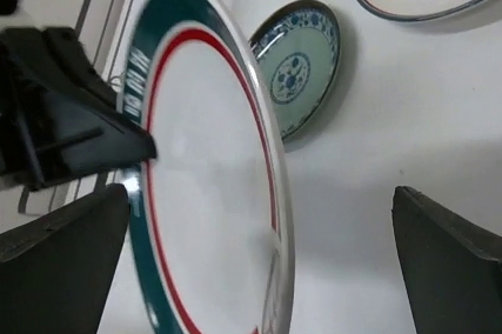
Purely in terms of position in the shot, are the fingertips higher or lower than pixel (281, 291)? Higher.
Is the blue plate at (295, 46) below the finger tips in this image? No.
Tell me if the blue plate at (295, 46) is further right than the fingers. Yes
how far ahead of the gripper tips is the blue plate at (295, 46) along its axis 0.278 meters.
